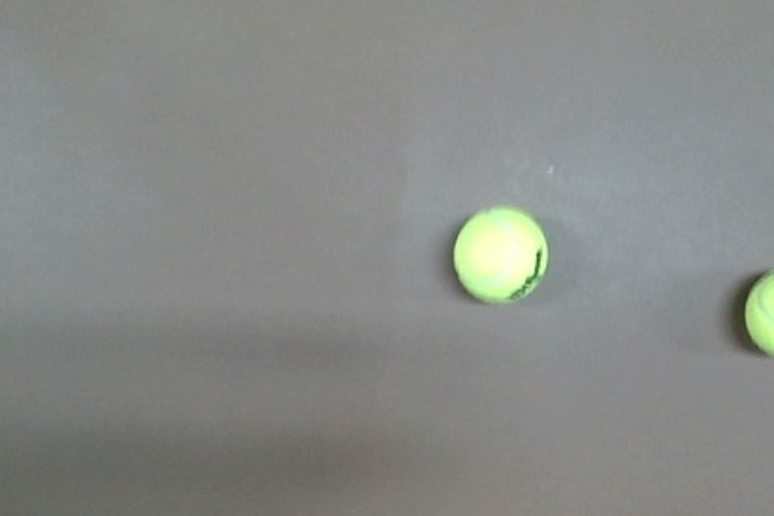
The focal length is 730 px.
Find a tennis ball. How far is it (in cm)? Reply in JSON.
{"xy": [501, 241], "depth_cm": 50.8}
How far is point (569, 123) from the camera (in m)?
0.55
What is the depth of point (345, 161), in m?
0.55
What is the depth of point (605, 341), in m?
0.58
